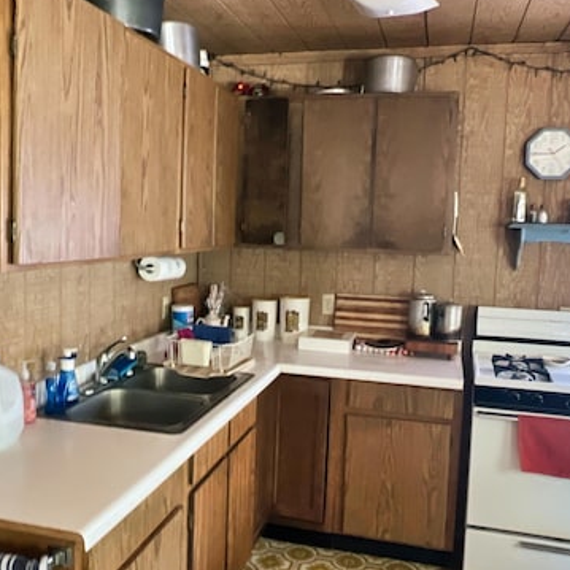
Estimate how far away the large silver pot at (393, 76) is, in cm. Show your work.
Opposite edges: (362, 73), (418, 73)
Physical span ≈ 25.7 cm
Span in pixels = 418 - 362 = 56 px
Focal length ≈ 630 px
Distance from the camera = focal length * physical span / span in pixels = 630 * 25.7 / 56 = 289.1 cm
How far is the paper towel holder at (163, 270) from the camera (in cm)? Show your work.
Opposite edges: (135, 268), (186, 268)
Physical span ≈ 22.1 cm
Span in pixels = 186 - 135 = 51 px
Distance from the camera = focal length * physical span / span in pixels = 630 * 22.1 / 51 = 273.0 cm
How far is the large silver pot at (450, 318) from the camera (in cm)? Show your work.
Opposite edges: (448, 302), (448, 340)
Physical span ≈ 18.3 cm
Span in pixels = 340 - 302 = 38 px
Distance from the camera = focal length * physical span / span in pixels = 630 * 18.3 / 38 = 303.4 cm
